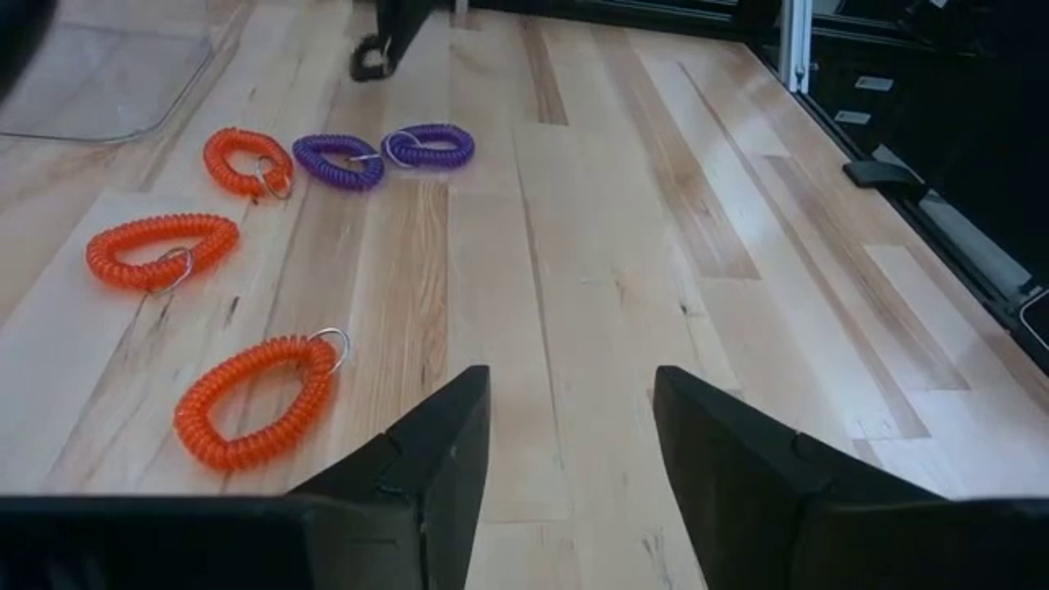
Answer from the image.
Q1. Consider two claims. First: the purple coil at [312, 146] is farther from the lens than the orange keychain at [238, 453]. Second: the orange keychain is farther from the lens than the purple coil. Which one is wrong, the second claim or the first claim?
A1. the second claim

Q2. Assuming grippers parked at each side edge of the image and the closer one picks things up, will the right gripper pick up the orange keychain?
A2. no

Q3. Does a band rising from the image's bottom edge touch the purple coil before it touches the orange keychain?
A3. no

